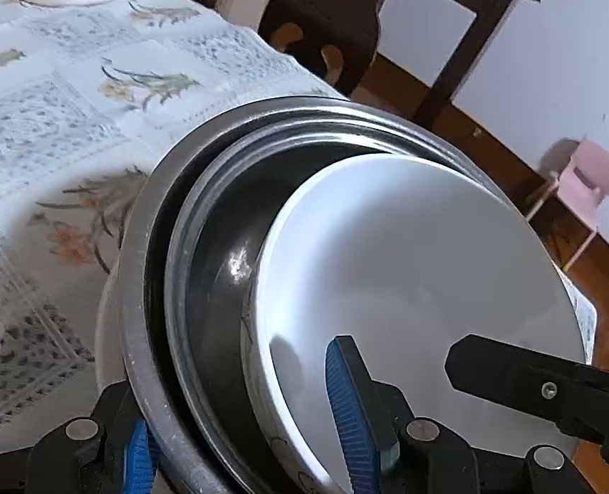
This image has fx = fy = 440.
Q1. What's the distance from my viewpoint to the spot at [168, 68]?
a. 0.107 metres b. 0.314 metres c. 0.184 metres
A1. b

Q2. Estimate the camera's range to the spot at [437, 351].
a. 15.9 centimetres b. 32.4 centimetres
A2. a

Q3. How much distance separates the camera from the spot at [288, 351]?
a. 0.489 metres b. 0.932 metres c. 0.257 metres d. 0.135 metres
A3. d

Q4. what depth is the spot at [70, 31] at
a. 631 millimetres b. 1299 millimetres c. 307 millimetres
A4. c

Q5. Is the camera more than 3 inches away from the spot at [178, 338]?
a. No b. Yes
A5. b

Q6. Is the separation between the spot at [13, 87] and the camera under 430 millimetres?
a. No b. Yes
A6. b

